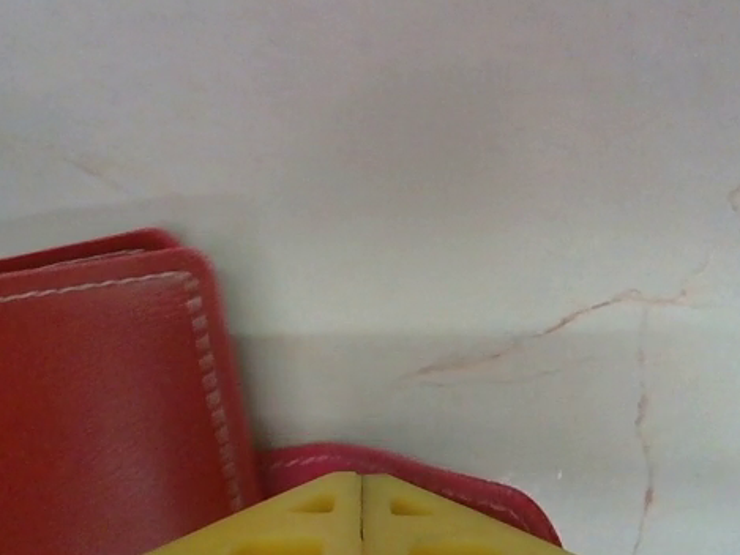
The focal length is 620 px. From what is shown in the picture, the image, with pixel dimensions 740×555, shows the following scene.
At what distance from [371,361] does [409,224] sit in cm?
2.3

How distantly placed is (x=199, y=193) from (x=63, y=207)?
0.076 feet

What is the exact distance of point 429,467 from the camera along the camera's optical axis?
105mm

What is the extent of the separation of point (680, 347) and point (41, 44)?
111 mm

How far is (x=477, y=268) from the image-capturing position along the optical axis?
0.098 m

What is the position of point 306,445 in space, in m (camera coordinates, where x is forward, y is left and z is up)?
(0.105, 0.011, -0.029)

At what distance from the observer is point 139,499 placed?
97 millimetres

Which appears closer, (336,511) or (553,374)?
(336,511)

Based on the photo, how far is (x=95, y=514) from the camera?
0.098 metres

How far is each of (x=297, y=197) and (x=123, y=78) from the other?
1.28 inches

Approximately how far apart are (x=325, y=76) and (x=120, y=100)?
3.2 cm

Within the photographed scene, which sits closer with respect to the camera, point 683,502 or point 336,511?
point 336,511

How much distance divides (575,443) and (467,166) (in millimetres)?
49

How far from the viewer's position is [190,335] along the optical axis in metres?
0.091

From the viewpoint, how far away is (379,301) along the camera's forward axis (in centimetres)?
10.0

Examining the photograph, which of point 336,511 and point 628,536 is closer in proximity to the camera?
point 336,511

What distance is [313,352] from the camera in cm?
10.2

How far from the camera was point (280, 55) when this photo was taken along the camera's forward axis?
0.093 meters

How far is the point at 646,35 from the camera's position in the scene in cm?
9.0

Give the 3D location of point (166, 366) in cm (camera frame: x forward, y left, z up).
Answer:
(9.2, 3.1, -1.3)

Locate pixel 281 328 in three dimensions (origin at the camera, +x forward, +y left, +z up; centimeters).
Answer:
(10.2, 1.5, -0.8)
